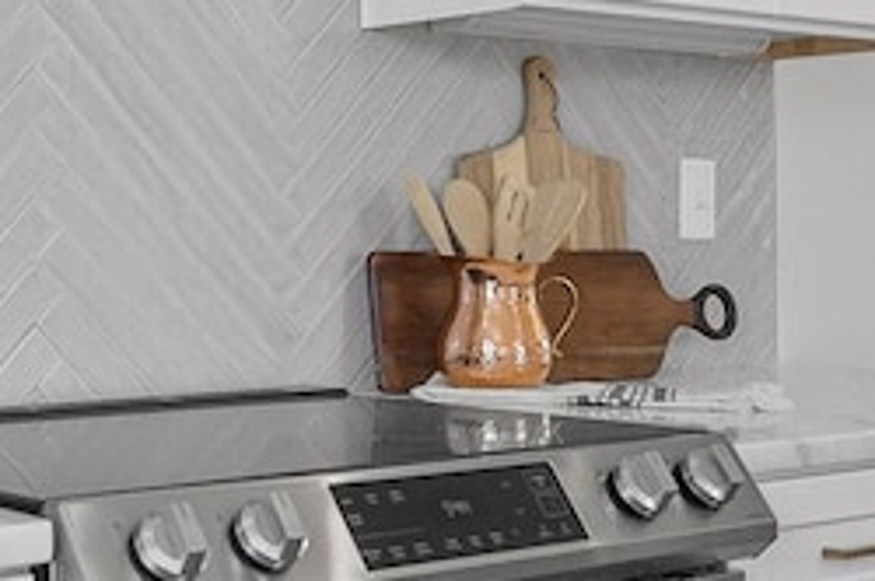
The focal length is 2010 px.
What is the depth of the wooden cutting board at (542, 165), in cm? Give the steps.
Edges: (472, 151), (623, 247)
Actual size ≈ 25.1 cm
Size in pixels = √((623 - 472)² + (247 - 151)²) = 179 px
Distance from the camera = focal length × actual size / size in pixels = 2010 × 25.1 / 179 = 281.8 cm
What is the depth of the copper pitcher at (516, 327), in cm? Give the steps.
Edges: (445, 327), (570, 327)
Actual size ≈ 15.8 cm
Size in pixels = 570 - 445 = 125 px
Distance from the camera = focal length × actual size / size in pixels = 2010 × 15.8 / 125 = 254.1 cm
